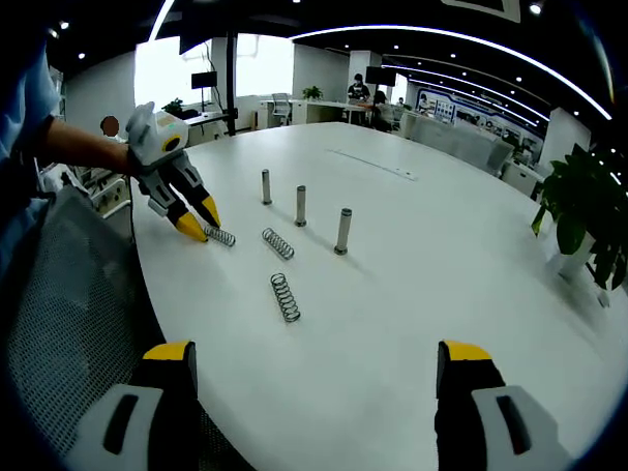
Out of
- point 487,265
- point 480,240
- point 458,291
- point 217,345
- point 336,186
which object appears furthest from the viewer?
point 336,186

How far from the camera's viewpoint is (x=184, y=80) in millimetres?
2829

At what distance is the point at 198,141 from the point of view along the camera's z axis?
2.424m

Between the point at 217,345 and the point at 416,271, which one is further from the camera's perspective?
the point at 416,271

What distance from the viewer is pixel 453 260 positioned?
26.6 cm

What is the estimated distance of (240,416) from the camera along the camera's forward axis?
11.4 cm

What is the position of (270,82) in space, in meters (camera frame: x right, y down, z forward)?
(-1.011, -3.532, 4.063)

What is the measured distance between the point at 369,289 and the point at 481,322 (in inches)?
5.70

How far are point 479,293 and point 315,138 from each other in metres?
0.760

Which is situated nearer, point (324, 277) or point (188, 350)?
point (188, 350)

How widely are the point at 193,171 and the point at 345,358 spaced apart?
0.301 metres

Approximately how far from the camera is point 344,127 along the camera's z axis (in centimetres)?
105.3

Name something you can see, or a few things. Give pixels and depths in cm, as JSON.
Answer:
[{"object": "pins", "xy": [301, 204], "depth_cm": 29.1}]

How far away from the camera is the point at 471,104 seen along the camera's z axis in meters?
4.450

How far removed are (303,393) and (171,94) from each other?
4717 mm

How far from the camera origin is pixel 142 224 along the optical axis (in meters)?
0.299

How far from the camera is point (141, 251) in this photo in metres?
0.247

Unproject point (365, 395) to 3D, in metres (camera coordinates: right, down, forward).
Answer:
(0.040, 0.125, 0.133)
